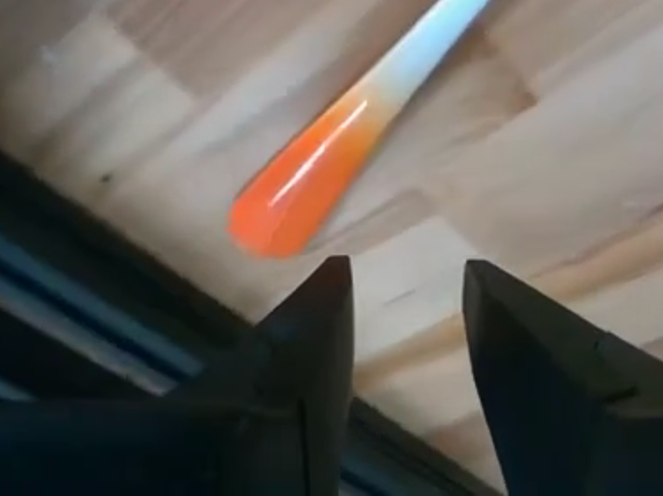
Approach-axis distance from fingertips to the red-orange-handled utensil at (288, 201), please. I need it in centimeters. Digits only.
3.0
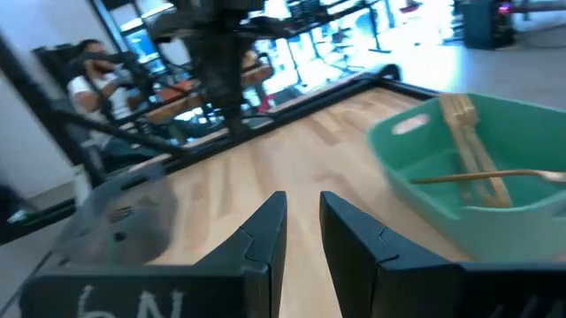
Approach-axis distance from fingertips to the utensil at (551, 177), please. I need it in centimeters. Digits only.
10.9
